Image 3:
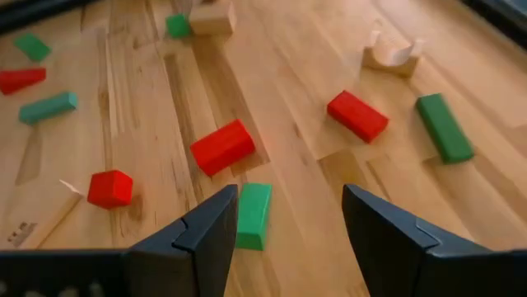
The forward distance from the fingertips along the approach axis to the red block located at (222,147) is 6.4 in.
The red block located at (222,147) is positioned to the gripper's left.
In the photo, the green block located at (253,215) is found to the left of the gripper.
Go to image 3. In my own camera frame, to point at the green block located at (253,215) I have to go down.
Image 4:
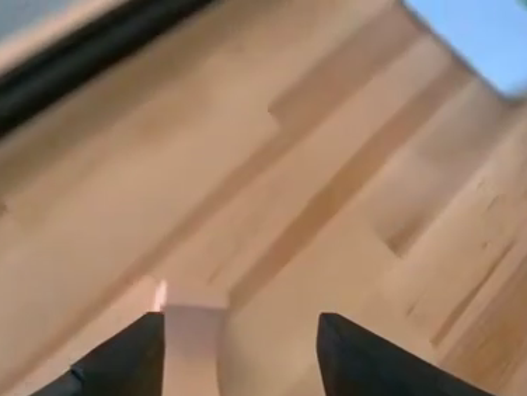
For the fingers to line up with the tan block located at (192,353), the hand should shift 0.7 in to the left.
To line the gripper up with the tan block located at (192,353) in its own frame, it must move 2.2 in down.
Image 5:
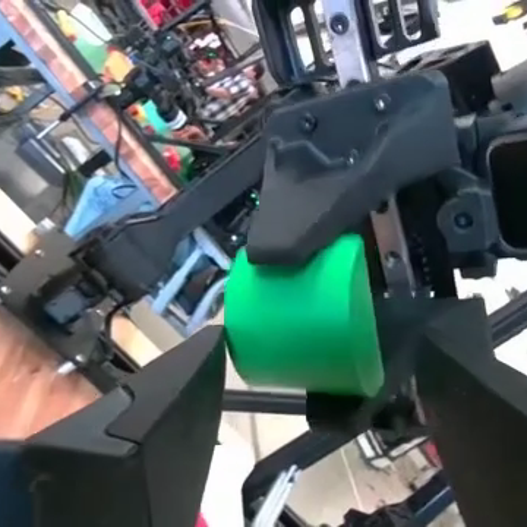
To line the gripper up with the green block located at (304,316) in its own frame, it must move 0.4 in up.
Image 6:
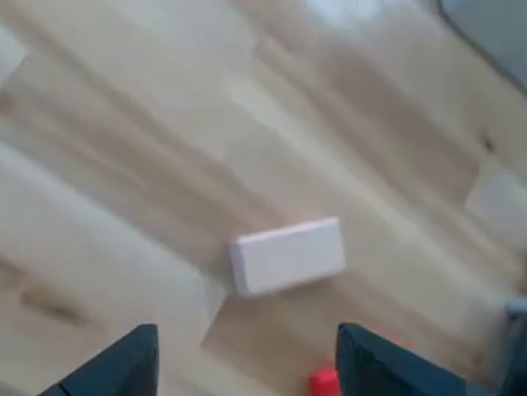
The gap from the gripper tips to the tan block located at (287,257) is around 5.7 in.
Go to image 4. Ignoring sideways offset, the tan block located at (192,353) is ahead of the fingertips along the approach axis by 3.3 in.
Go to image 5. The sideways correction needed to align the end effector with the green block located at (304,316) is 0.2 in to the left.
